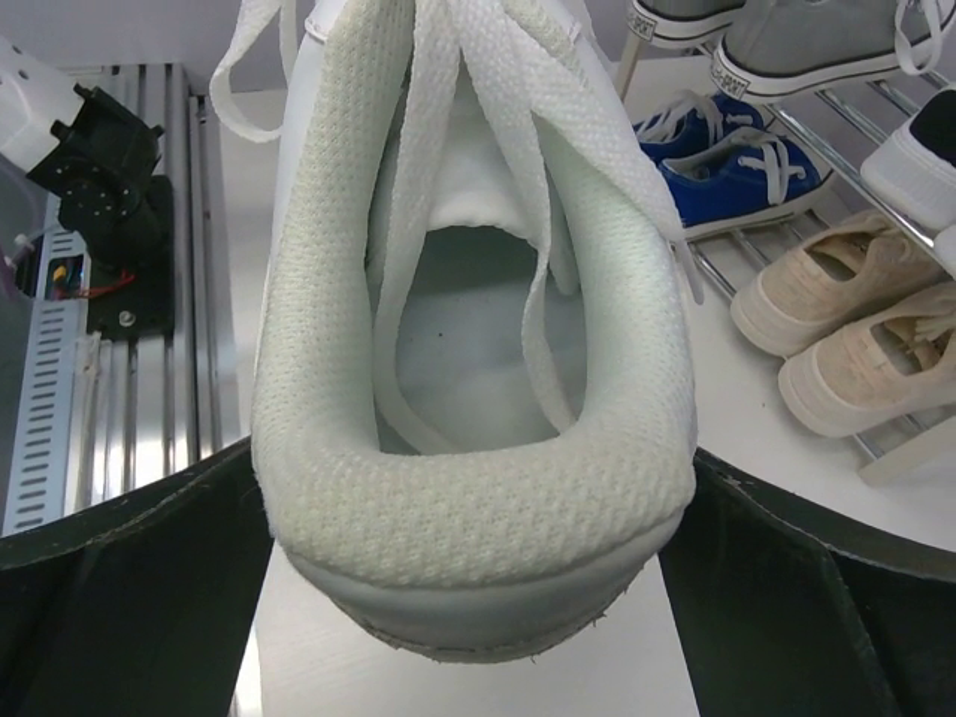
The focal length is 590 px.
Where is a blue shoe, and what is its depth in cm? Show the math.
Location: (755, 178)
Opposite edges: (730, 133), (767, 223)
Apparent span = sqrt((767 - 730)**2 + (223 - 133)**2) = 97 px
Physical span ~ 10.1 cm
Depth = focal length * physical span / apparent span = 590 * 10.1 / 97 = 61.4 cm
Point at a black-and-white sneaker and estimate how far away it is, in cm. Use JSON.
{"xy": [911, 171], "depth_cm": 37.8}
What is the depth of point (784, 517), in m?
0.088
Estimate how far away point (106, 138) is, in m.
0.446
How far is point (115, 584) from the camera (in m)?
0.076
